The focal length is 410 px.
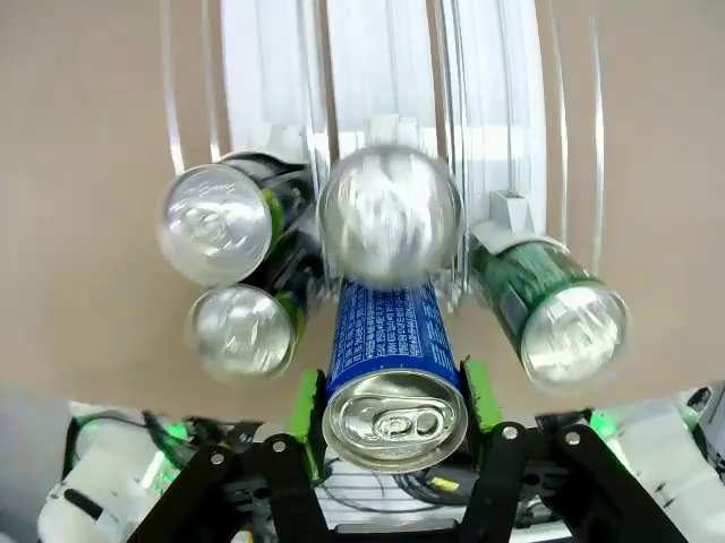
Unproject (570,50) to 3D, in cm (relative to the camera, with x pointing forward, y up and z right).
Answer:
(23.2, 16.0, 14.7)

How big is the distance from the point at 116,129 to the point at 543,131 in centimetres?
32.0

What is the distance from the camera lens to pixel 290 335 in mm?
181

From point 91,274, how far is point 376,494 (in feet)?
1.63

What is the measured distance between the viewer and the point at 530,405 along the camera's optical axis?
332 mm

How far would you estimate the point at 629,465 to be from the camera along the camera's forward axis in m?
0.45

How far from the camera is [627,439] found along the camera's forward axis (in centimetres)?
47.4

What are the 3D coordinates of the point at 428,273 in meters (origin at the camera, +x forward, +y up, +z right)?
(0.149, 0.001, 0.024)

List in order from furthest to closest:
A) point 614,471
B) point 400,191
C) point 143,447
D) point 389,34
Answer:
point 143,447
point 389,34
point 400,191
point 614,471

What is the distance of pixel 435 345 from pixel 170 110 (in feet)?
0.84

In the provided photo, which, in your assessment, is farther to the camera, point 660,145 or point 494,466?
point 660,145

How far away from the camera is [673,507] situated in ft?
1.11

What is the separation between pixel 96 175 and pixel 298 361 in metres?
0.23

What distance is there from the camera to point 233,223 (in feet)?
0.53

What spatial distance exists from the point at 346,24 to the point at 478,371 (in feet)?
0.74

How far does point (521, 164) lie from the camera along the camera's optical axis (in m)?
0.26

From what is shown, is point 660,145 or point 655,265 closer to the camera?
point 660,145

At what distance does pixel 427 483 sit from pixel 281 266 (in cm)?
44.3

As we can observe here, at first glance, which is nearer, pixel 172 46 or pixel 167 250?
pixel 167 250

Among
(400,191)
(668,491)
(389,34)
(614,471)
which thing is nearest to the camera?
(614,471)

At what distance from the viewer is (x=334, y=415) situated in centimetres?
12.4

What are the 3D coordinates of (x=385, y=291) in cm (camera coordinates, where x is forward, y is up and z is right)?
(17.4, -0.6, 1.0)

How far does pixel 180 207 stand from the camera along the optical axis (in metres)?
0.16
